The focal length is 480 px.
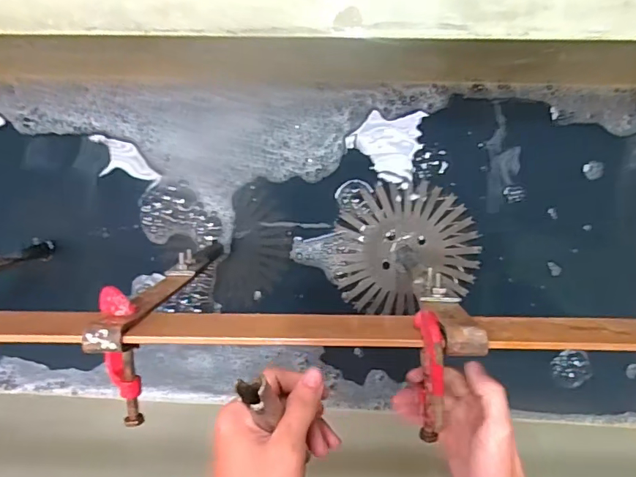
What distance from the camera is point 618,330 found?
14.97 inches

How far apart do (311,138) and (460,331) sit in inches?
15.52

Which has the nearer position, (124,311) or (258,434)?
(258,434)

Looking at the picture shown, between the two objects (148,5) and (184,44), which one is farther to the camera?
(184,44)

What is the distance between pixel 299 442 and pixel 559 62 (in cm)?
58.6

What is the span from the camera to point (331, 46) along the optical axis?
2.094ft

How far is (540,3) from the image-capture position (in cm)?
43.1

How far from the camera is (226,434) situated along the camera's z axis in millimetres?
328

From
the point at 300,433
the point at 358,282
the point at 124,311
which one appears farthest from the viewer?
the point at 358,282

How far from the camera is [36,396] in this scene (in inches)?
29.49

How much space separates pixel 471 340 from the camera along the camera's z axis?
14.01 inches

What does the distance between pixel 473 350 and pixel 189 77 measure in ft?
1.718

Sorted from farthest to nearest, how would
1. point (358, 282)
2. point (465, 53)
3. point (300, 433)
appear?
1. point (358, 282)
2. point (465, 53)
3. point (300, 433)

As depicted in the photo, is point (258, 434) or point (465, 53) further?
point (465, 53)

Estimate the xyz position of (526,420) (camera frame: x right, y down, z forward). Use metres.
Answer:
(0.309, 0.269, 0.716)

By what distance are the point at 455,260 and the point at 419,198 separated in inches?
4.13

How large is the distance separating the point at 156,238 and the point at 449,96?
46.3 cm

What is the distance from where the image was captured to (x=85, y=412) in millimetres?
766

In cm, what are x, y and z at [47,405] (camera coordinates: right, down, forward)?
(-42.6, 26.3, 75.4)

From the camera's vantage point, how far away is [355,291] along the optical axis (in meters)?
0.710

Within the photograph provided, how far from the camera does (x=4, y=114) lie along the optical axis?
70.2 cm

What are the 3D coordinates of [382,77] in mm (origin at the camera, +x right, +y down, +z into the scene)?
(88, -218, 654)

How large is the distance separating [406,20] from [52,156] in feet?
2.080
